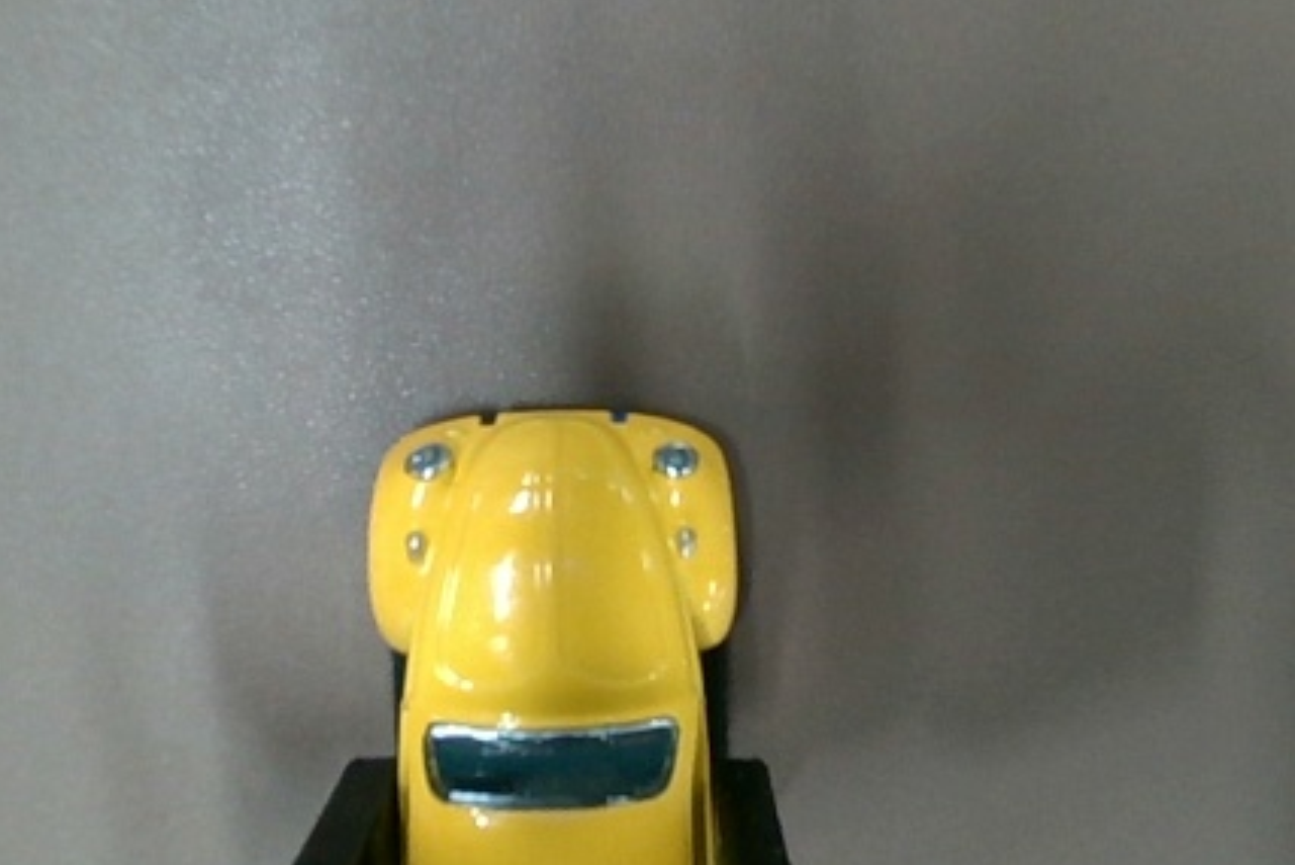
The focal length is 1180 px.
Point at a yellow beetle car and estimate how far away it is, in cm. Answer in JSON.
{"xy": [553, 563], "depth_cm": 13.9}
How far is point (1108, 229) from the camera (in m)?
0.161
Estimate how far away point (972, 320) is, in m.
0.162
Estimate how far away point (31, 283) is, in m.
0.158
